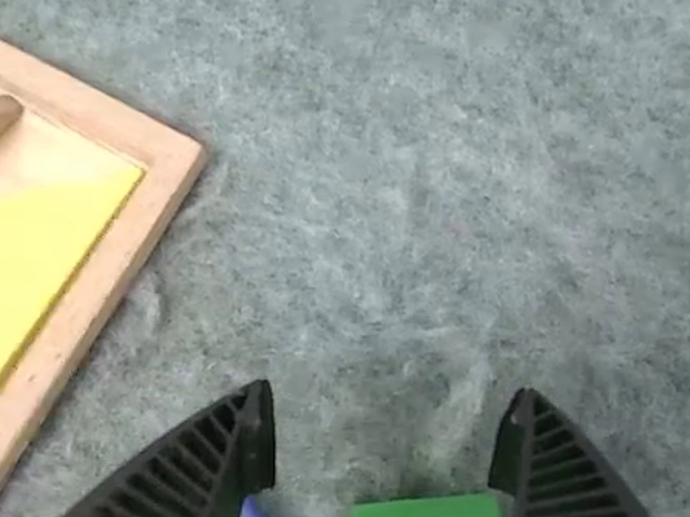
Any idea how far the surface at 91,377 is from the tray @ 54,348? 0.013 m
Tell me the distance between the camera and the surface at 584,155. 0.211 m
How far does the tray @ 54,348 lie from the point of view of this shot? 0.183 m
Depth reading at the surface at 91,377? 0.188 m
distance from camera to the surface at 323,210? 0.203 m
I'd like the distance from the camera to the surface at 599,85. 0.218 m
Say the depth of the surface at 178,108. 0.211 m
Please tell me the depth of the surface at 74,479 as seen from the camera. 0.180 m
